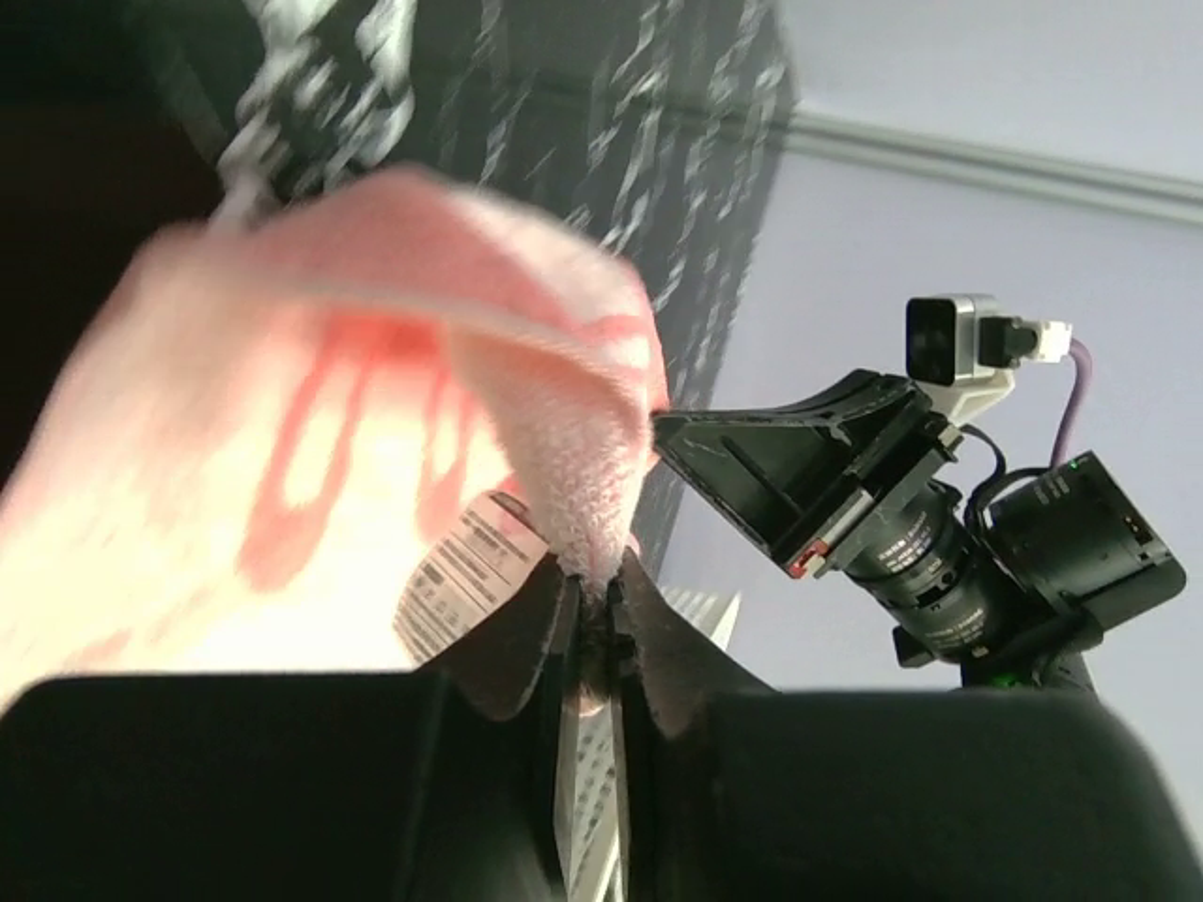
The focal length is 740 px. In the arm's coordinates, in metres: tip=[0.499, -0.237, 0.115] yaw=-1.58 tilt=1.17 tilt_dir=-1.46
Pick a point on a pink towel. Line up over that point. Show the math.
Pink towel: at (290, 395)
Going straight down, the gripper lands at: (234, 425)
Error right in the picture ≈ 0.017 m
Error up in the picture ≈ -0.003 m
Picture right, in the arm's axes = (cos(yaw), sin(yaw)) = (cos(-1.58), sin(-1.58)) = (-0.009, -1.000)
Picture up, in the arm's axes = (-sin(yaw), cos(yaw)) = (1.000, -0.009)
Move = error right × picture right + error up × picture up = 0.017 × (-0.009, -1.000) + (-0.003) × (1.000, -0.009) = (-0.003, -0.017) m
Goal = tip + move = (0.499, -0.237) + (-0.003, -0.017) = (0.496, -0.254) m
Length of the move = √((-0.003)² + (-0.017)²) = 0.017 m
Lined up before the move (within 0.02 m)? 0.017 < 0.02, so yes
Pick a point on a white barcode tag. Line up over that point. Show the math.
White barcode tag: at (482, 562)
Going straight down, the gripper lands at: (234, 425)
Error right in the picture ≈ -0.015 m (measured parallel to the ground, though from here the point appears right of the landing spot)
Error up in the picture ≈ 0.005 m (measured parallel to the ground, though from here the point appears below the landing spot)
Picture right, in the arm's axes = (cos(yaw), sin(yaw)) = (cos(-1.58), sin(-1.58)) = (-0.009, -1.000)
Picture up, in the arm's axes = (-sin(yaw), cos(yaw)) = (1.000, -0.009)
Move = error right × picture right + error up × picture up = -0.015 × (-0.009, -1.000) + 0.005 × (1.000, -0.009) = (0.005, 0.015) m
Goal = tip + move = (0.499, -0.237) + (0.005, 0.015) = (0.504, -0.222) m
Length of the move = √(0.005² + 0.015²) = 0.016 m
Lined up before the move (within 0.02 m)? 0.016 < 0.02, so yes
